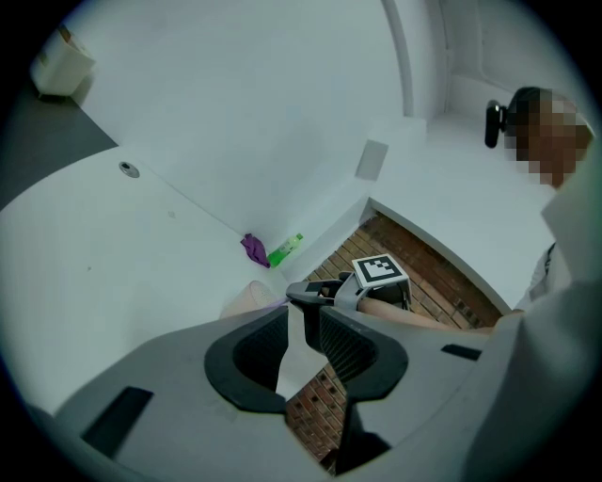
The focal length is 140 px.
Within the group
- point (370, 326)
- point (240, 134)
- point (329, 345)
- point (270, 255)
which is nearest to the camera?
point (370, 326)

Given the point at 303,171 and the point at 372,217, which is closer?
the point at 303,171

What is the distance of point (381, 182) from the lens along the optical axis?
2.359 ft

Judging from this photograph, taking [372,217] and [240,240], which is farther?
[372,217]

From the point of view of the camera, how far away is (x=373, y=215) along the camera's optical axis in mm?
842

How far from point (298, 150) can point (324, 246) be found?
490 mm

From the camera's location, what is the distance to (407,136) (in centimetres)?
62.3

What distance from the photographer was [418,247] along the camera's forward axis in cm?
64.1

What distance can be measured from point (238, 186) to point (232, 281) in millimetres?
342

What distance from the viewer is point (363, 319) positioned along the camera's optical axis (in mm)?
83

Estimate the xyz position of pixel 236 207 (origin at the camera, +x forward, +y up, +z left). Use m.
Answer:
(0.526, 0.126, 0.254)

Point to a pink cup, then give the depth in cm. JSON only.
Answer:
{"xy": [249, 298], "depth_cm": 18.3}

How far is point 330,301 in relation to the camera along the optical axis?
0.18m

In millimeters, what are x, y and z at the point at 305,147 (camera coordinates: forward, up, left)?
(530, 383, -17)

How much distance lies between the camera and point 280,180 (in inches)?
22.22

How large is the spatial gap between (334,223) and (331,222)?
15 millimetres

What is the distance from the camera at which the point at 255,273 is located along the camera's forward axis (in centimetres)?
46.4

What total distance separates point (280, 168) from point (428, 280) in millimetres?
860
